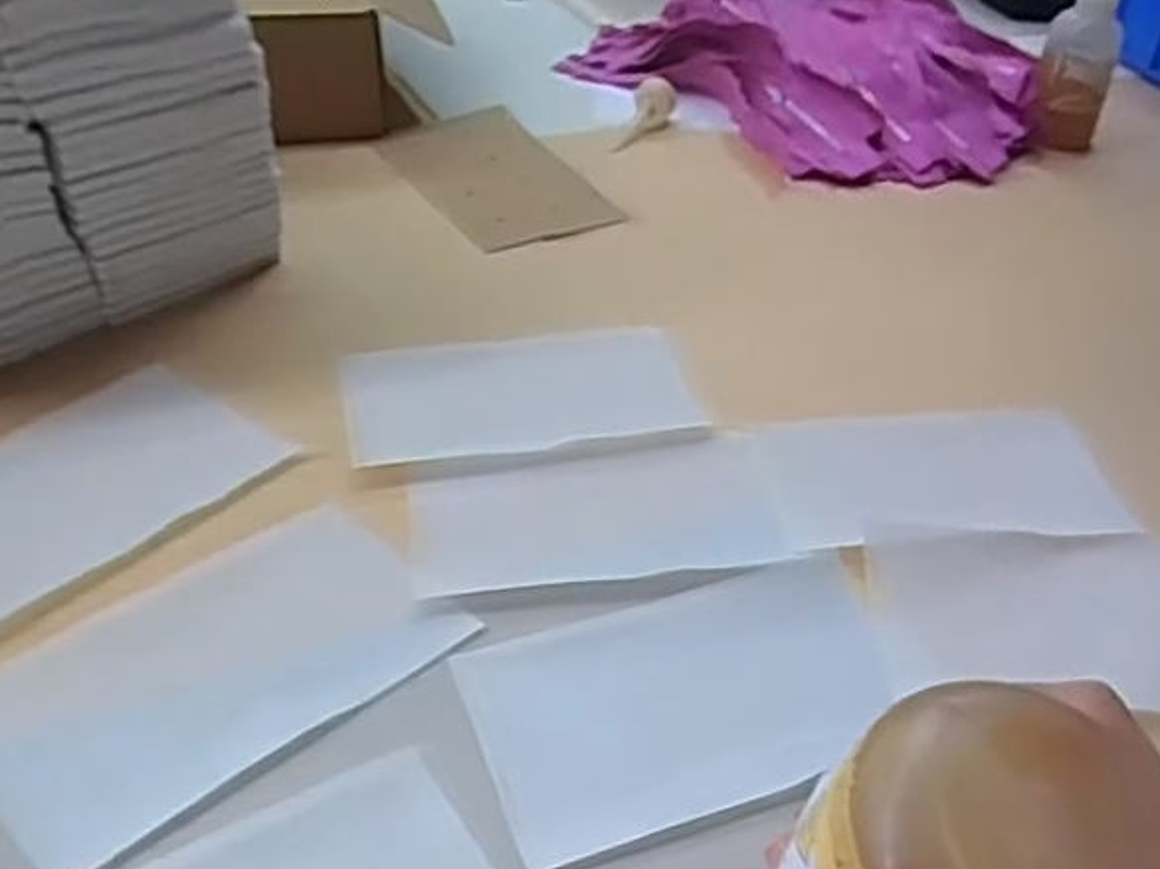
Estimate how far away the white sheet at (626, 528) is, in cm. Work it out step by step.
Opposite edges: (410, 550), (771, 494)
Actual span ≈ 17.1 cm
Span in pixels = √((771 − 410)² + (550 − 494)²) = 365 px
Focal length ≈ 1120 px
Distance = focal length × actual span ÷ span in pixels = 1120 × 17.1 ÷ 365 = 52.5 cm
